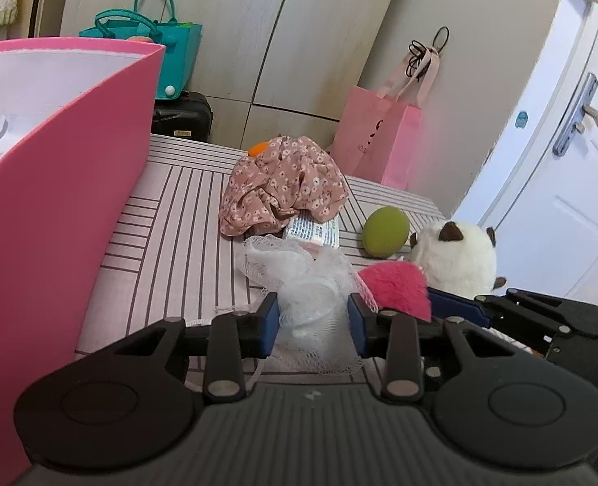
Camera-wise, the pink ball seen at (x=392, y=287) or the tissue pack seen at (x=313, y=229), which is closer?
pink ball
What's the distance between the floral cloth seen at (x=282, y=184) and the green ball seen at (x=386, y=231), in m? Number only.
0.097
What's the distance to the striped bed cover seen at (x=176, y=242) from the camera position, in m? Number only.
0.202
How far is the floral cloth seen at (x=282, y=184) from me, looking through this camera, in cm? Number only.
21.9
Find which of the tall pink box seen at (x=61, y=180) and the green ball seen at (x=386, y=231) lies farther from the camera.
green ball
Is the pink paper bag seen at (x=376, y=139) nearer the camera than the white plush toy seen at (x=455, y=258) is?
Nope.
